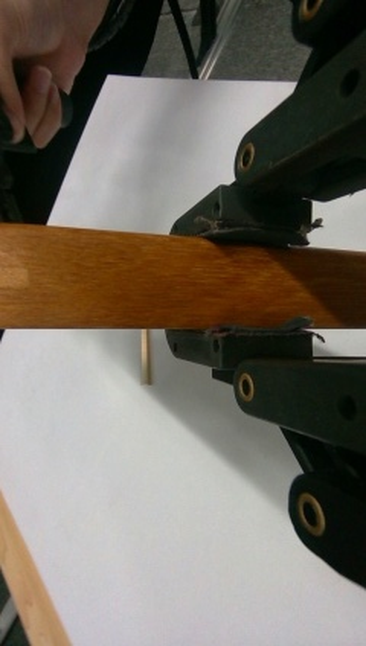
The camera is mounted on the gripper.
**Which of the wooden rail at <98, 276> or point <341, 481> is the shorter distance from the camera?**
point <341, 481>

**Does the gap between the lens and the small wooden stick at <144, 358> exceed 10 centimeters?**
yes

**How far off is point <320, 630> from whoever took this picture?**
That's 18.4 centimeters.

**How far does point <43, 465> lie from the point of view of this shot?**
Maybe 35.9 centimeters.

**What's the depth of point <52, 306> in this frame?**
7.8 centimeters.

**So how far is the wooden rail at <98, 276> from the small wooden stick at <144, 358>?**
Roughly 21.9 centimeters.

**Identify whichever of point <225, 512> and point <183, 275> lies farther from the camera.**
It's point <225, 512>.

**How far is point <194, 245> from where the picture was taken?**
I'd estimate 8.5 centimeters.

